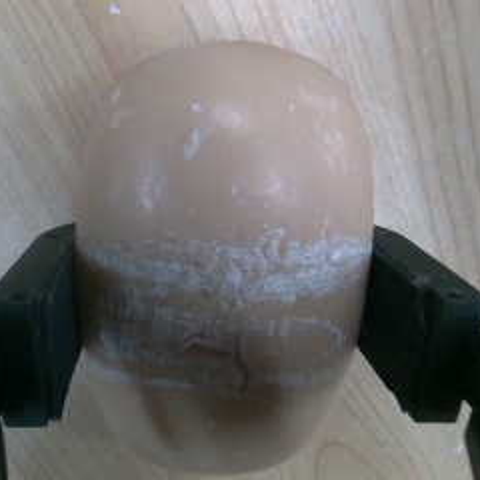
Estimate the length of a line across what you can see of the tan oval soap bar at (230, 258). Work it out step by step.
Real span ≈ 4.8 cm
Edge pixels: (79, 258), (369, 258)
Span in pixels = 369 − 79 = 290 px
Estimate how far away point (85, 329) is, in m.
0.077
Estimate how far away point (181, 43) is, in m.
0.093
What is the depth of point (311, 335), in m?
0.068
